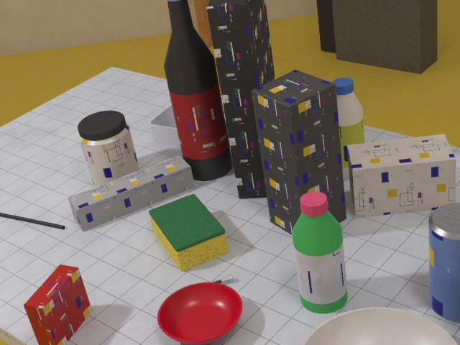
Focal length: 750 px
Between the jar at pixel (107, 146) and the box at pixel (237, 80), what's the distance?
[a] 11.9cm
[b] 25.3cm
b
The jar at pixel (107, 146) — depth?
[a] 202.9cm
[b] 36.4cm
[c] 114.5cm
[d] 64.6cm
c
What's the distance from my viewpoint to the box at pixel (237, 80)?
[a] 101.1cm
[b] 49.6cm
a
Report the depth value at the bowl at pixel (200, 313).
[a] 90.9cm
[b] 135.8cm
a
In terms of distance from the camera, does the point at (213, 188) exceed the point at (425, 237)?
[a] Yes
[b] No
a
